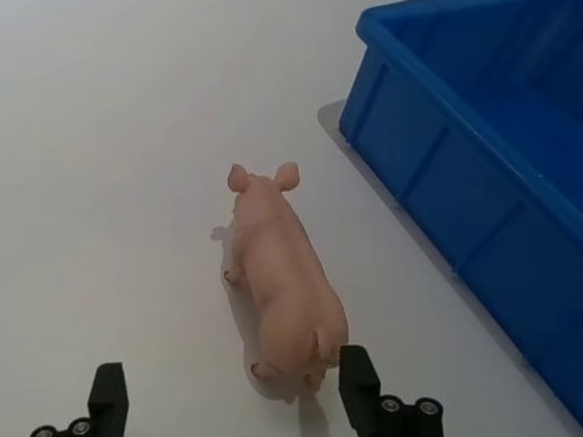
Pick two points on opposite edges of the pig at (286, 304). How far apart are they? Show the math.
Actual span ≈ 9.1 cm
Edges: (247, 171), (312, 389)
Span in pixels = √((312 − 247)² + (389 − 171)²) = 227 px
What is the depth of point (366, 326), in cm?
23.4
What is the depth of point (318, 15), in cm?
38.7
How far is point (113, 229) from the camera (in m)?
0.24
